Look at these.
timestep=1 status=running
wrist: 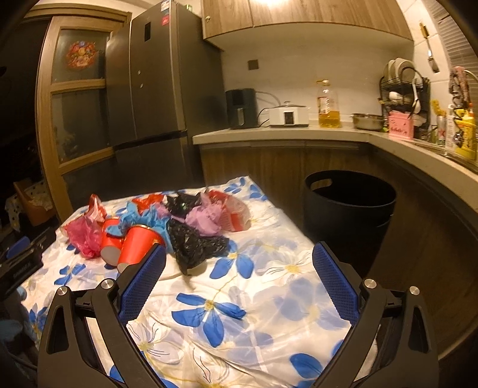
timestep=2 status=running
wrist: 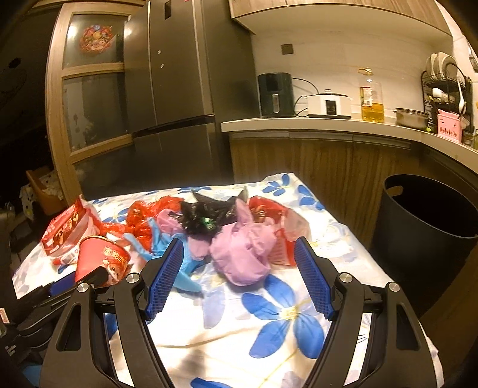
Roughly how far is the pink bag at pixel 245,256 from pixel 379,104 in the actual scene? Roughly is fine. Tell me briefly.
114 cm
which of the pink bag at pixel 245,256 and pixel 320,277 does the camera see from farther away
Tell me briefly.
My answer is the pink bag at pixel 245,256.
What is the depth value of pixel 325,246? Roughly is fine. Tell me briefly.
I'd estimate 24 cm.
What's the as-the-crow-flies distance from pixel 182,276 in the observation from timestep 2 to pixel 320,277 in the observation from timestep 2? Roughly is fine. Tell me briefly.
Roughly 15 cm.
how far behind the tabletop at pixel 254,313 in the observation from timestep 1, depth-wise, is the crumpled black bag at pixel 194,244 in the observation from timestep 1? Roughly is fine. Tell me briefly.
It's 8 cm deeper.
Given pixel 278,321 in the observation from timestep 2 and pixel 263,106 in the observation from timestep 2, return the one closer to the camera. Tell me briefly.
Closer: pixel 278,321 in the observation from timestep 2
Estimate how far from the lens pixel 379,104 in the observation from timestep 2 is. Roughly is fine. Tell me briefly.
Roughly 73 cm from the viewpoint.
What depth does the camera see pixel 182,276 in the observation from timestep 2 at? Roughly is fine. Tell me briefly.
It's about 18 cm away.
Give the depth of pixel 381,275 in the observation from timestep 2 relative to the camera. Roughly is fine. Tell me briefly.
About 16 cm.
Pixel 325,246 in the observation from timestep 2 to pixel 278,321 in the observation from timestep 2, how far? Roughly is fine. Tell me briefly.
13 cm or so.
